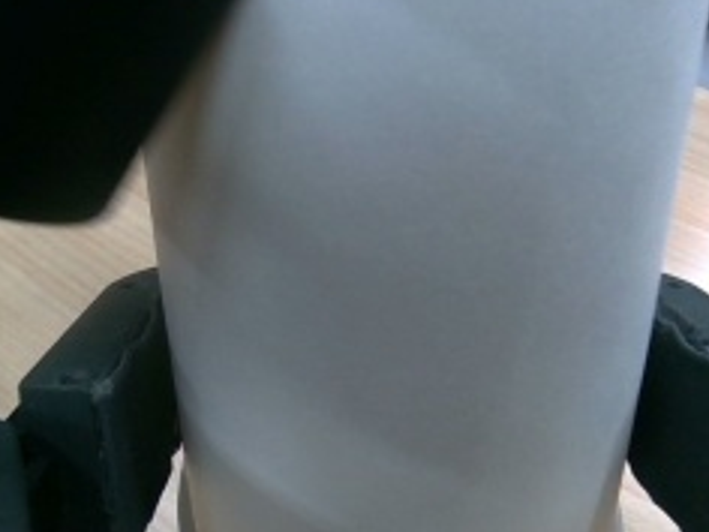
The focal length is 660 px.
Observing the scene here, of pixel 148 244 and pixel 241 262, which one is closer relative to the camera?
pixel 241 262

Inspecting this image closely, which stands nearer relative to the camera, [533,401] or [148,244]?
[533,401]

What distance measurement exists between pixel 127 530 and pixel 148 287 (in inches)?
1.22

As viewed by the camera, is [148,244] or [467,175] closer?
[467,175]

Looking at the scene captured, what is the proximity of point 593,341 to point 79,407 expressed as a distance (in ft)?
0.164

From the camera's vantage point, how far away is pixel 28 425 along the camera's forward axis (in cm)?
6.4

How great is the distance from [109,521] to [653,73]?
6.6 cm

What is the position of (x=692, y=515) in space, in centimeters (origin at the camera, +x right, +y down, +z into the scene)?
(3.9, 2.9, 7.6)

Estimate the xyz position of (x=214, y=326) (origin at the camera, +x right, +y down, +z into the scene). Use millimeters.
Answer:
(-14, 6, 63)

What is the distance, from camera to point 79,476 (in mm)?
66

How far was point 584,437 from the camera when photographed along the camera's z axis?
6.7 centimetres

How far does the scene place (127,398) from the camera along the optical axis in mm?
69

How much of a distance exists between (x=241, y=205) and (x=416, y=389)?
0.022m

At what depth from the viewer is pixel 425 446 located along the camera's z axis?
0.061 m

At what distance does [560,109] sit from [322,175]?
18 mm

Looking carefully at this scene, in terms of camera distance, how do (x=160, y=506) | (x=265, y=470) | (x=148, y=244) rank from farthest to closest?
(x=148, y=244)
(x=160, y=506)
(x=265, y=470)

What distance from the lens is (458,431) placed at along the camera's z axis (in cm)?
6.1

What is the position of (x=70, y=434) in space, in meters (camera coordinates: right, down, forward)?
(-0.028, 0.017, 0.064)

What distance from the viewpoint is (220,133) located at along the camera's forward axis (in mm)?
53

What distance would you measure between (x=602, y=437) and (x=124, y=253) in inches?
7.16

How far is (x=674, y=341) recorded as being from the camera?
7.8 cm

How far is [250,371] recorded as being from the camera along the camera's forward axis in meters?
0.063

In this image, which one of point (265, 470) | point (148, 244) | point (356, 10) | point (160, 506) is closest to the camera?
point (356, 10)
